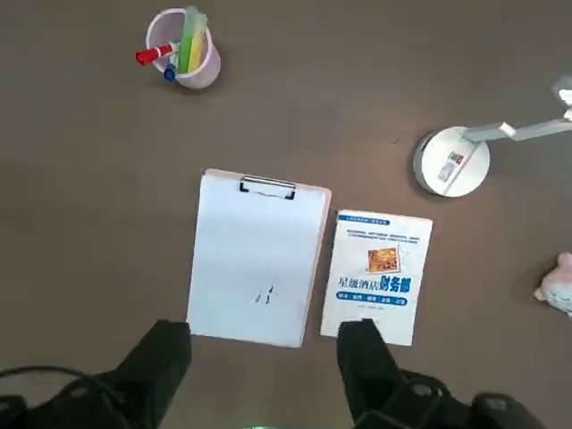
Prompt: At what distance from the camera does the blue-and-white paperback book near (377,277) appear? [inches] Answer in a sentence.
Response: The blue-and-white paperback book near (377,277) is at a depth of 24.7 in.

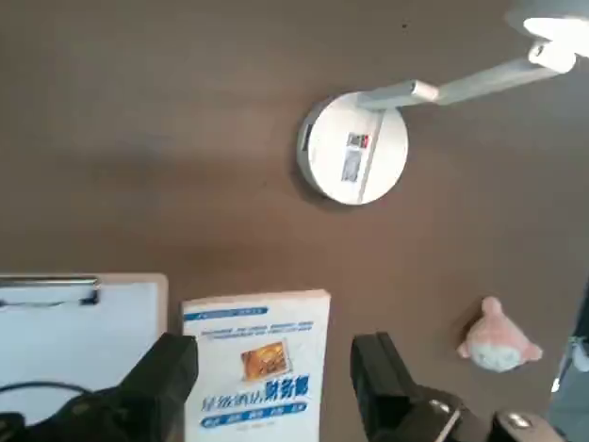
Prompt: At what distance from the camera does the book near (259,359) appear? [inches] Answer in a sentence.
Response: The book near (259,359) is at a depth of 16.9 in.

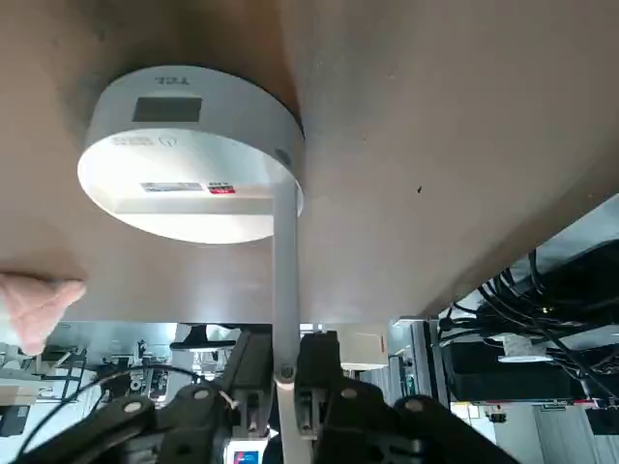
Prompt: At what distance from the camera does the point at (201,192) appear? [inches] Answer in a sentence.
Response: The point at (201,192) is at a depth of 7.8 in.

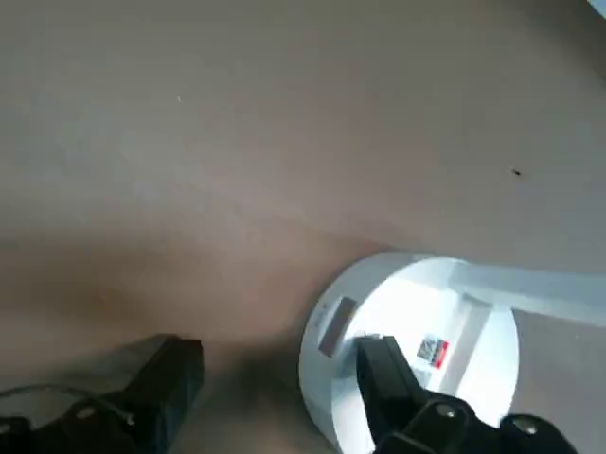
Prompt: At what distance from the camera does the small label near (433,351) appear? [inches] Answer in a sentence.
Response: The small label near (433,351) is at a depth of 7.2 in.

